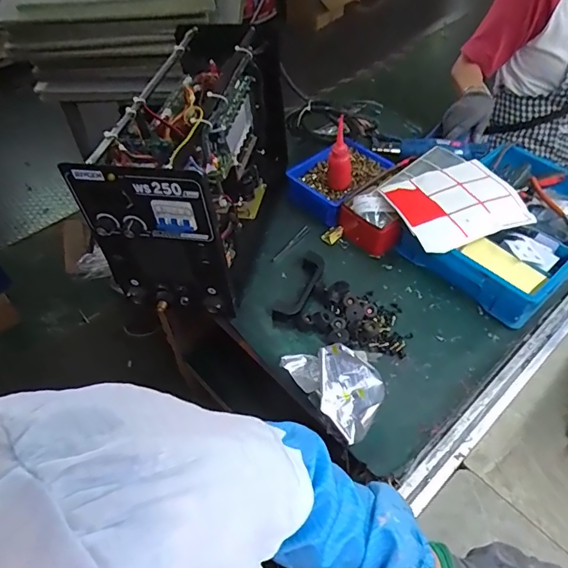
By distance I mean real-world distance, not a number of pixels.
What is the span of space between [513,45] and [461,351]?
87.1cm

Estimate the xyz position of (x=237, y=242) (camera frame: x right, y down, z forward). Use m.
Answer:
(-0.093, -0.082, 0.921)

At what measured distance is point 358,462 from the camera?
25.24 inches

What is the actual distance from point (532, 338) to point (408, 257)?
0.843 feet

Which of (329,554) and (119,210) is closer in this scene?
(329,554)

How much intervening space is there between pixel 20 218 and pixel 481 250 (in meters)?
2.114

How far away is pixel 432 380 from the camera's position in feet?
2.421

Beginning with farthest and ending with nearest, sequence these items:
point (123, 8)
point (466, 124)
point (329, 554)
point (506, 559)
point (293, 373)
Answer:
point (123, 8) > point (466, 124) > point (293, 373) > point (506, 559) > point (329, 554)

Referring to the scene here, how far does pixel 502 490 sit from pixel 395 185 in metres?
0.566

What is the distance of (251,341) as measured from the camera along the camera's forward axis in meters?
0.789

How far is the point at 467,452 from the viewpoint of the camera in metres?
0.680

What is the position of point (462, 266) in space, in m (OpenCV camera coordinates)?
(0.308, -0.031, 0.799)

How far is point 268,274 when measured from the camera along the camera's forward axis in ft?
2.935

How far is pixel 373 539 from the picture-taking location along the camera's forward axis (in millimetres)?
386

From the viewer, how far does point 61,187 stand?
2015 millimetres

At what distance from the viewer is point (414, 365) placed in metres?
0.756

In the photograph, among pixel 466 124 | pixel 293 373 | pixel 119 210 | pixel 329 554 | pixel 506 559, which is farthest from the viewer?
pixel 466 124

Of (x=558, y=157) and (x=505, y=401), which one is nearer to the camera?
(x=505, y=401)

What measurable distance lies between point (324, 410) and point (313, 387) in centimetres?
5.3

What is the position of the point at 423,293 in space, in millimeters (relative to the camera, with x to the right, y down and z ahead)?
(256, 18, 851)

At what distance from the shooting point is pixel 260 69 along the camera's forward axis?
831mm

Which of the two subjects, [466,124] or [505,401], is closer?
[505,401]

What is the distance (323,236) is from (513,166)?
43.8 centimetres
